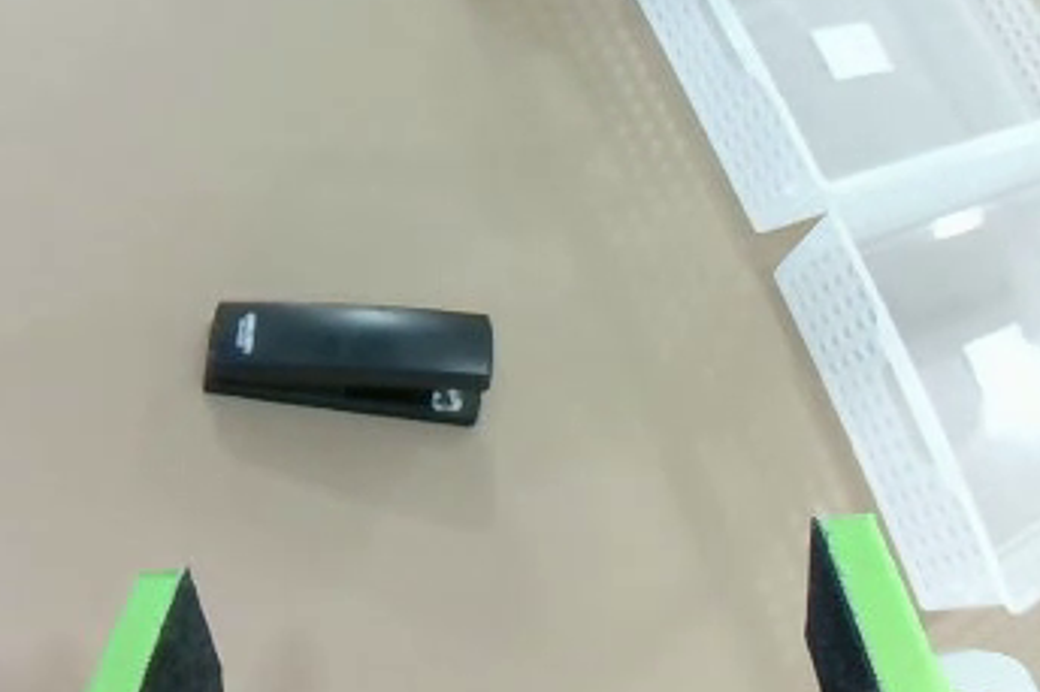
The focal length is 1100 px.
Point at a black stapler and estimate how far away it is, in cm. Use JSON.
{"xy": [361, 361], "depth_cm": 42.7}
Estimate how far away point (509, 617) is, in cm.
45.0
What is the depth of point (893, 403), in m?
0.477
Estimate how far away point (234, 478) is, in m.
0.446
